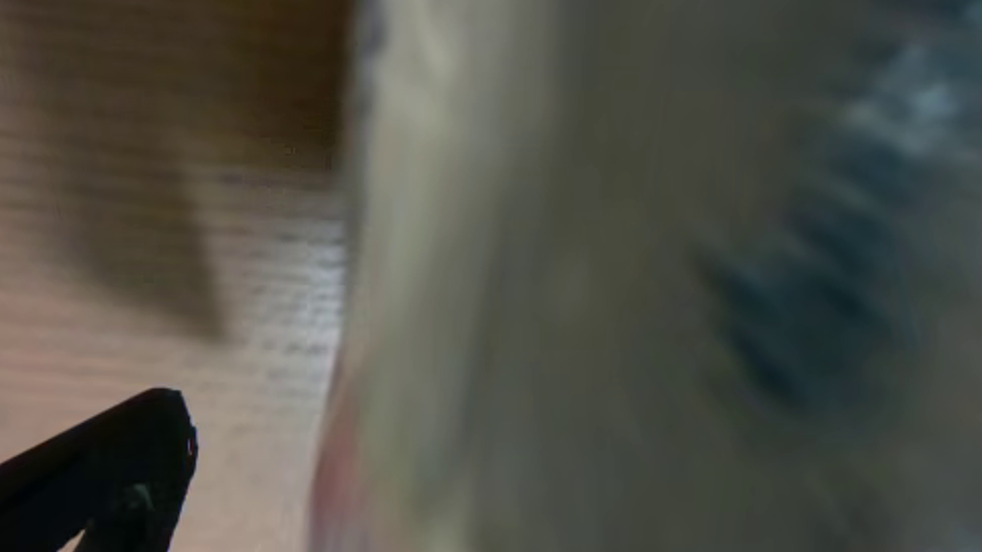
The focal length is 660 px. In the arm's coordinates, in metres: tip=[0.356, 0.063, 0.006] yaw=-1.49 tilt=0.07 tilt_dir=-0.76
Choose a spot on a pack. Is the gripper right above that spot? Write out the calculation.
Pack: pixel (724, 217)
Where the gripper would land: (493, 364)
Offset right in the picture ≈ 0.035 m
Offset up in the picture ≈ 0.026 m
Picture right, in the arm's axes = (cos(yaw), sin(yaw)) = (cos(-1.49), sin(-1.49)) = (0.081, -0.997)
Picture up, in the arm's axes = (-sin(yaw), cos(yaw)) = (0.997, 0.081)
Move = offset right * picture right + offset up * picture up = 0.035 * (0.081, -0.997) + 0.026 * (0.997, 0.081) = (0.029, -0.033) m
Goal = tip + move = (0.356, 0.063) + (0.029, -0.033) = (0.385, 0.030) m
Distance to move = sqrt(0.029^2 + (-0.033)^2) = 0.044 m
Lined up (within 0.02 m)? 0.044 >= 0.02, so no
